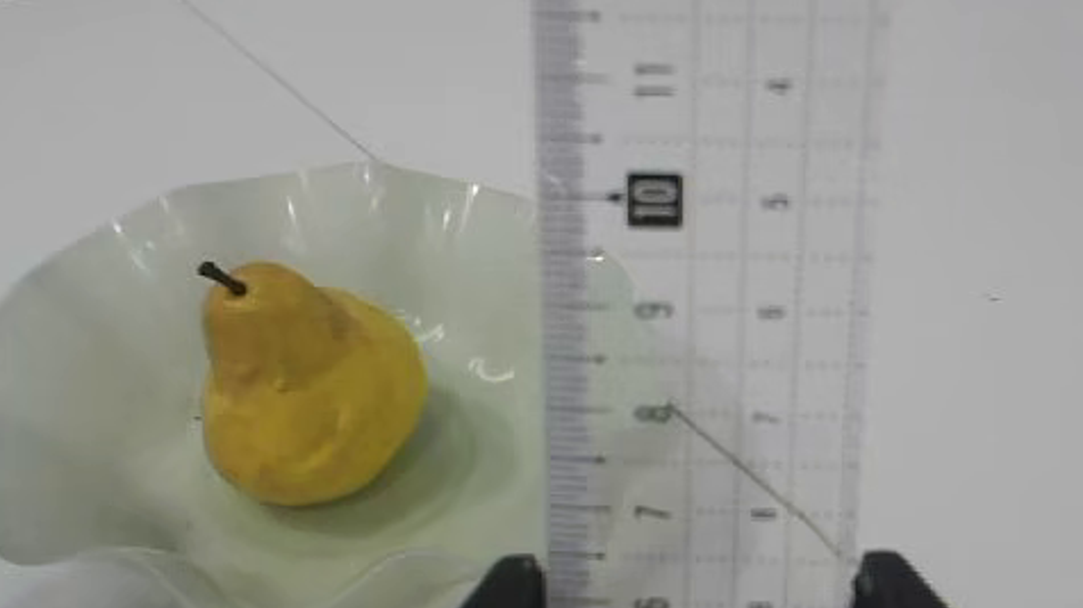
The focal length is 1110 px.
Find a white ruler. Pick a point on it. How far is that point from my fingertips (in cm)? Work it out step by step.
Where the fingertips would meet: at (690, 587), depth: about 12.1 cm
White ruler: at (708, 3), depth: about 10.3 cm
Ahead = object depth - fingertip depth = 10.3 - 12.1 = -1.8 cm
Right of the fingertips: about 0.2 cm
Down from the fingertips: about -5.8 cm
Total distance = sqrt(ahead^2 + right^2 + down^2) = sqrt((-1.8)^2 + 0.2^2 + (-5.8)^2) = 6.1 cm
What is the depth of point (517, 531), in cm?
38.2
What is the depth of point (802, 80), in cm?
10.4
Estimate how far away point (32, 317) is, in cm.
37.2
